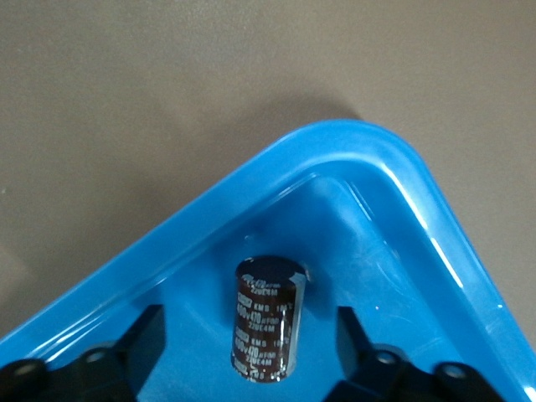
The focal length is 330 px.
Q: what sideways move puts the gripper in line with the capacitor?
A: right 0.9 cm
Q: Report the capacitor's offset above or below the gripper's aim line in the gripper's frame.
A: up 2.1 cm
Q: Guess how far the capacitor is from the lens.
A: 12.6 cm
